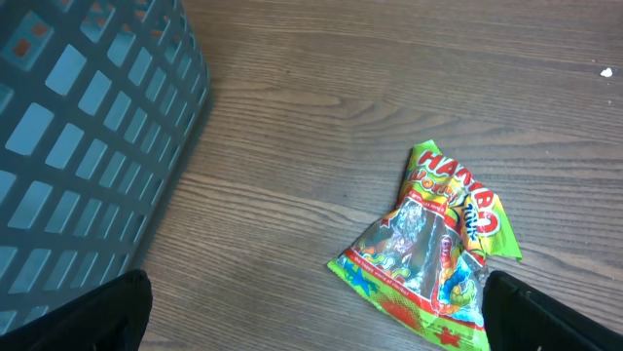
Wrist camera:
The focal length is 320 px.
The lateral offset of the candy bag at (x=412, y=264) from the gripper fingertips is 8 centimetres to the right.
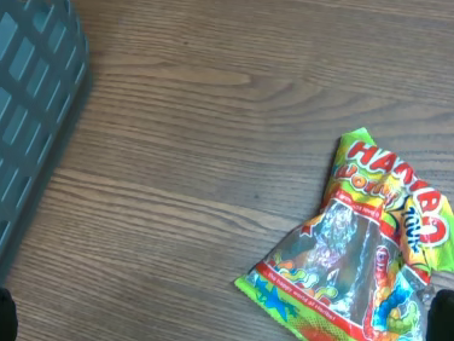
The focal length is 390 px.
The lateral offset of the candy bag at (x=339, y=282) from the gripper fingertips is 8 centimetres to the right.
